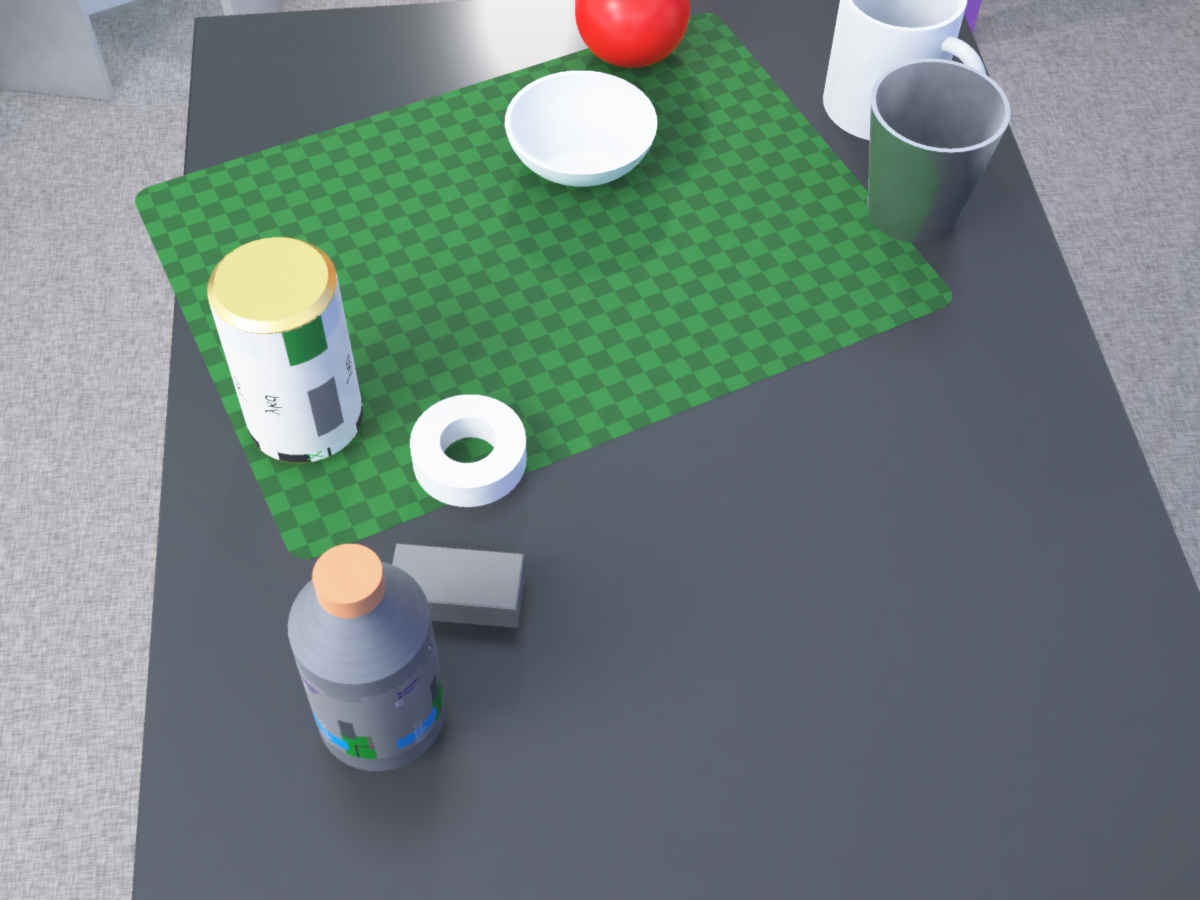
Which one is closer up, the cup seen at (x=937, y=117) or the bottle seen at (x=368, y=659)? Answer: the bottle
So how far away from us is point (x=852, y=101) in this picture? Answer: approximately 97.7 centimetres
What is the distance between the camera and the bowl seen at (x=581, y=127)? Answer: approximately 99.0 centimetres
depth from camera for point (x=1113, y=512) Answer: approximately 81.9 centimetres
What is the true 3D distance from the cup seen at (x=937, y=117) to the bowl seen at (x=581, y=127)? Answer: approximately 23.5 centimetres
Of the two, the box seen at (x=466, y=583) and point (x=525, y=149), which one is farther back? Answer: point (x=525, y=149)
Find the depth of point (x=413, y=754). Answer: approximately 72.1 centimetres
